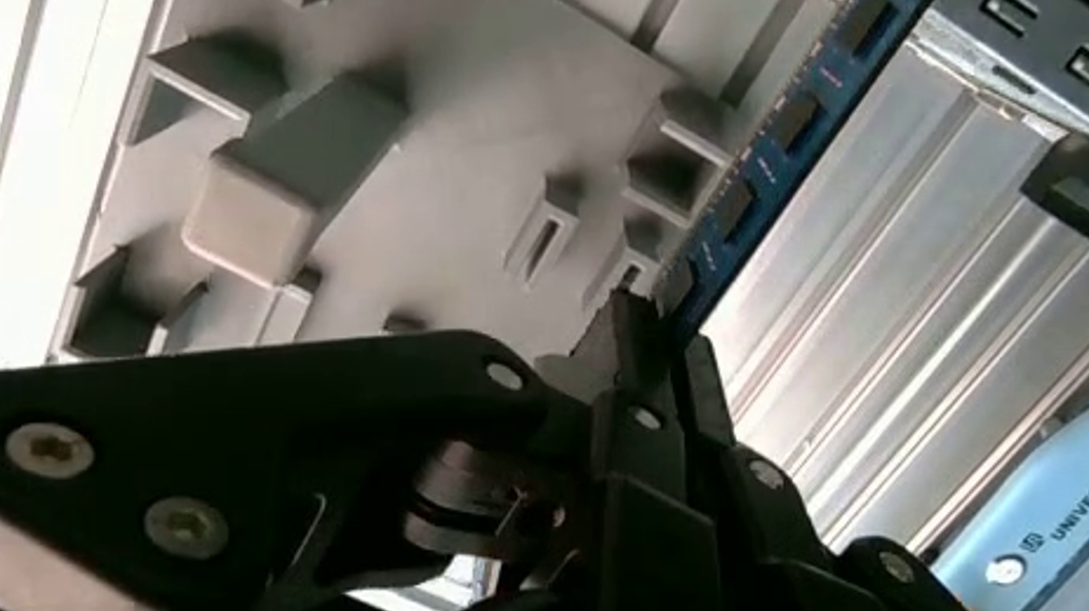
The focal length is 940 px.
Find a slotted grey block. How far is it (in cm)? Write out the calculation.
Position in the image: (226, 78)
Endpoints: (134, 94), (284, 78)
Size in pixels = sqrt((284 - 134)^2 + (94 - 78)^2) = 151 px
Physical size ≈ 5.4 cm
Distance = focal length * physical size / size in pixels = 940 * 5.4 / 151 = 33.6 cm
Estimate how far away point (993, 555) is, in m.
0.41
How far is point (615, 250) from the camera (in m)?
0.37
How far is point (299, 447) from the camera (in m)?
0.09
